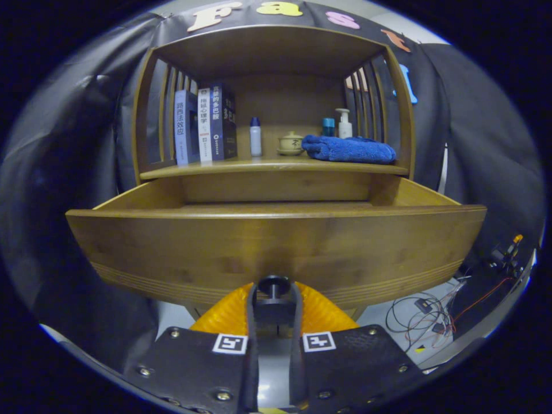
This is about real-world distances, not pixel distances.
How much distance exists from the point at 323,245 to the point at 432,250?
146 mm

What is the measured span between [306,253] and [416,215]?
0.366ft

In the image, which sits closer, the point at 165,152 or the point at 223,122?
the point at 165,152

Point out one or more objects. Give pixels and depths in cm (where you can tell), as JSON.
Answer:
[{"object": "blue cap", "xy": [255, 122], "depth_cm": 50.3}, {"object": "wooden roof", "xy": [270, 49]}, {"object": "small dark knob", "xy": [273, 282], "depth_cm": 13.9}, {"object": "folded blue towel", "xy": [349, 149], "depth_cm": 32.3}, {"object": "wooden countertop", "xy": [225, 168], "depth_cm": 29.6}, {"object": "wooden drawer", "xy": [276, 247], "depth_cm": 14.1}]

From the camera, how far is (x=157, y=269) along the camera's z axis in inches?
5.66

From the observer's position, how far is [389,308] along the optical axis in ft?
1.993

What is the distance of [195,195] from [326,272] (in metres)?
0.392

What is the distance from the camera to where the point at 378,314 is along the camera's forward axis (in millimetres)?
587

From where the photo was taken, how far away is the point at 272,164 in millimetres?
299

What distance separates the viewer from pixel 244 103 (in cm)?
55.9

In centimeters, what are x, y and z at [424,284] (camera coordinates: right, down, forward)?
(19.8, 11.4, 16.9)

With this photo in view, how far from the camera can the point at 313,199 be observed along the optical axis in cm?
44.7

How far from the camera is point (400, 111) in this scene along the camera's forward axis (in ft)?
0.913

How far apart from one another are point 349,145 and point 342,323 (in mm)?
339

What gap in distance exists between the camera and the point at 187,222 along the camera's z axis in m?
0.130

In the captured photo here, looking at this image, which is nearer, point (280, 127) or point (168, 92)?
point (168, 92)

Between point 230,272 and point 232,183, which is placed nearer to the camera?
point 230,272

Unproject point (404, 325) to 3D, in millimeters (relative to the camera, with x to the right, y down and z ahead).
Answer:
(546, 561, 484)
